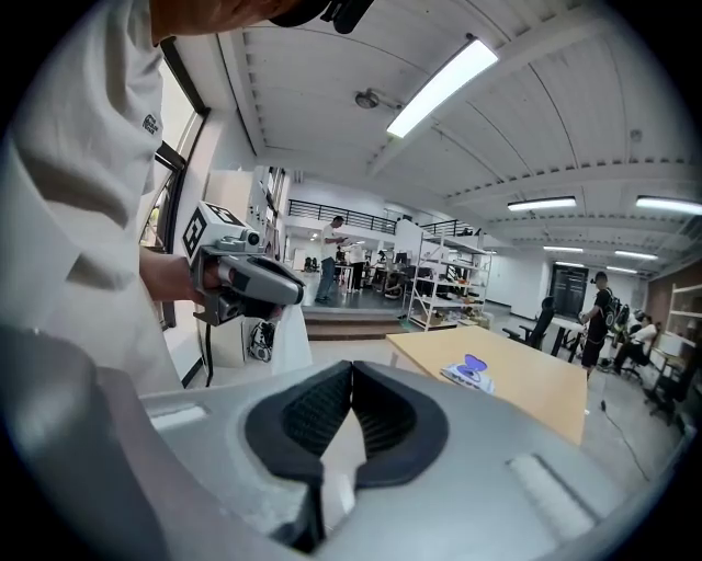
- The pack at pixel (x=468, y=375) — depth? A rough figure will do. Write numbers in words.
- Fifty-six centimetres.
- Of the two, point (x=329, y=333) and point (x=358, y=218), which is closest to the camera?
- Point (x=329, y=333).
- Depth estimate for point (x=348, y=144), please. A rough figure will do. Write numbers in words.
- Two hundred nineteen centimetres.
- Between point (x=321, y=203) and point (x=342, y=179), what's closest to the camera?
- Point (x=342, y=179).
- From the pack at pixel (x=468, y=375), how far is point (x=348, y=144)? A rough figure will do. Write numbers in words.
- Three hundred six centimetres.
